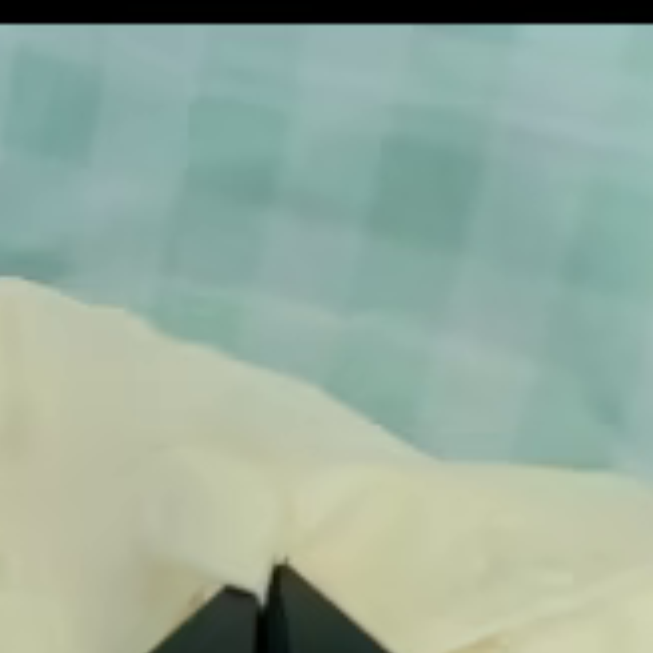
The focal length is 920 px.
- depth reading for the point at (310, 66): 0.39 m.
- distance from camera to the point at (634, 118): 0.38 m.
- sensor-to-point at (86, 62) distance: 0.40 m.
